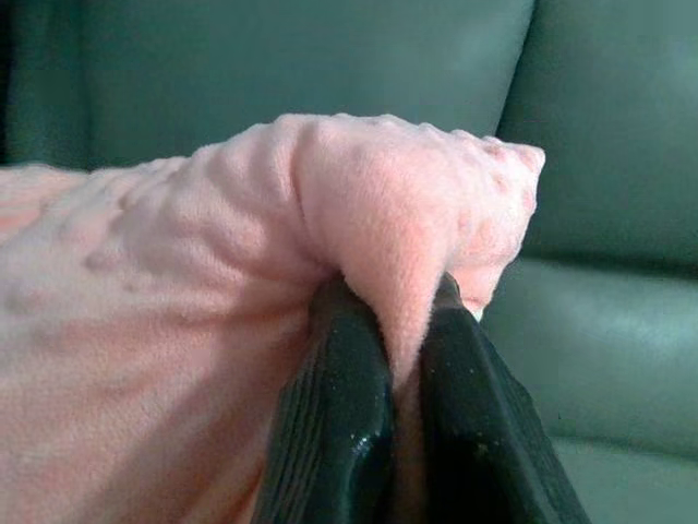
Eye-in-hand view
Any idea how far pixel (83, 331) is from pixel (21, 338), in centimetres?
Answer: 1.3 centimetres
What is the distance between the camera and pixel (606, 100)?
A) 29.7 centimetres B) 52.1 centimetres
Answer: B
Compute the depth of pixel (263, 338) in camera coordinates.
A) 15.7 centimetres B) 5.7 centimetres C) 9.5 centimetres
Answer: C
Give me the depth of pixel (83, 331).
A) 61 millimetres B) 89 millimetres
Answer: B
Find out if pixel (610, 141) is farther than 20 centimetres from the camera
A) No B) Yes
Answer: B
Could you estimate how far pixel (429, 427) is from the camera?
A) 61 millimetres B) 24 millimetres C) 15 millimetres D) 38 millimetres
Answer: A
